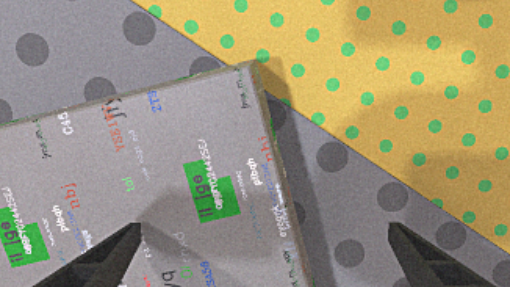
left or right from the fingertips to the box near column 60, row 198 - Left.
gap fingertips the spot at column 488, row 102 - 10cm.
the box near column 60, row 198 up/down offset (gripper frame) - 1cm up.
